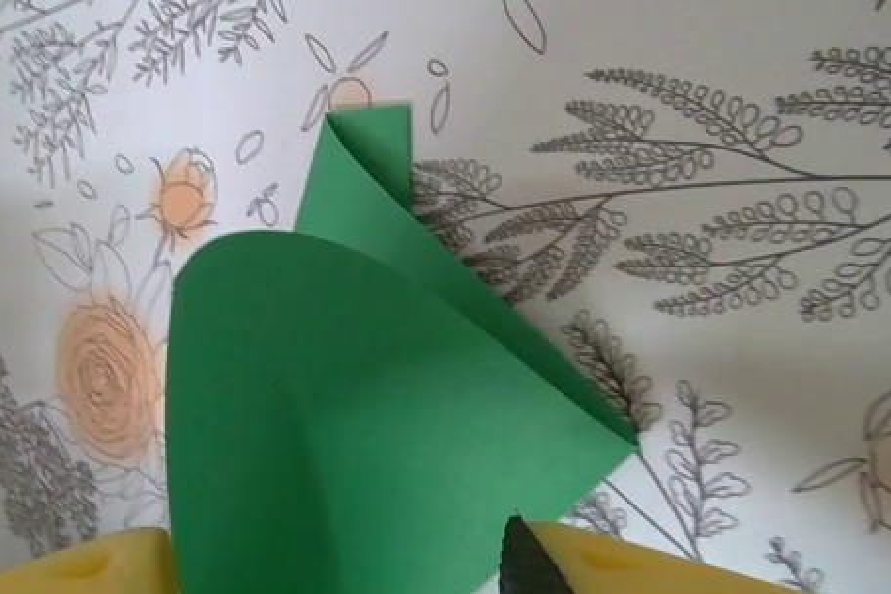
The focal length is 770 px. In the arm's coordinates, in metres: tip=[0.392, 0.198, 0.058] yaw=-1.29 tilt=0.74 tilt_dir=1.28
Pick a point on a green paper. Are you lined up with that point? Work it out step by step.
Green paper: pixel (374, 425)
Spot straight below the gripper: (464, 487)
Error right in the picture ≈ -0.010 m
Error up in the picture ≈ 0.011 m
Picture right, in the arm's axes = (cos(yaw), sin(yaw)) = (cos(-1.29), sin(-1.29)) = (0.277, -0.961)
Picture up, in the arm's axes = (-sin(yaw), cos(yaw)) = (0.961, 0.277)
Move = error right · picture right + error up · picture up = -0.010 · (0.277, -0.961) + 0.011 · (0.961, 0.277) = (0.008, 0.013) m
Target = tip + move = (0.392, 0.198) + (0.008, 0.013) = (0.400, 0.211) m
Distance to move = √(0.008² + 0.013²) = 0.015 m
Lined up (within 0.02 m)? 0.015 < 0.02, so yes
